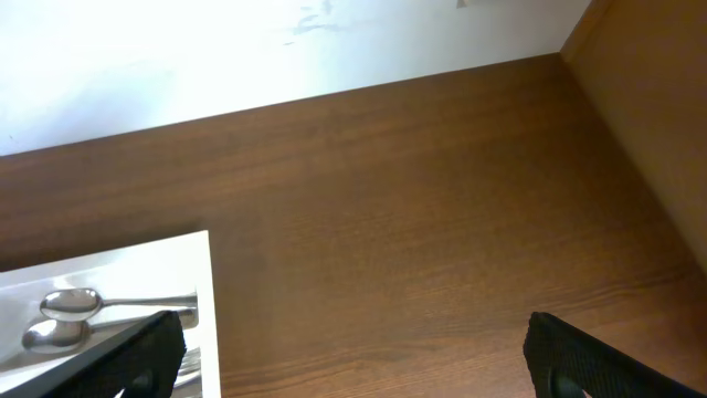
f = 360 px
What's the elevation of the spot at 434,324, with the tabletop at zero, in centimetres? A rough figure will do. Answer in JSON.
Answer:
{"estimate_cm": 0}
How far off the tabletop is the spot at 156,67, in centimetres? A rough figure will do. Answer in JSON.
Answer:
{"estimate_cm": 12}
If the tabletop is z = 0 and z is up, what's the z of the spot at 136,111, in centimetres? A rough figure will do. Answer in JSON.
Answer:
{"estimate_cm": 4}
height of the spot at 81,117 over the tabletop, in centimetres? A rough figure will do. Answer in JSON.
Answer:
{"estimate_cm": 5}
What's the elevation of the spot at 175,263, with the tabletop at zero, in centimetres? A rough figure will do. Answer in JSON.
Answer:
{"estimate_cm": 3}
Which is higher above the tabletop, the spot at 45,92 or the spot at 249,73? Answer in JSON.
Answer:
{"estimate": "spot at 45,92"}
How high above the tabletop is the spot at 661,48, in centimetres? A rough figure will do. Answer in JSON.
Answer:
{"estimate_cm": 12}
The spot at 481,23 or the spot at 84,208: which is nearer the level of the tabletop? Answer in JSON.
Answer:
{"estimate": "spot at 84,208"}
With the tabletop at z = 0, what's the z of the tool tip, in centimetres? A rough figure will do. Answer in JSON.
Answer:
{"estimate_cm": 37}
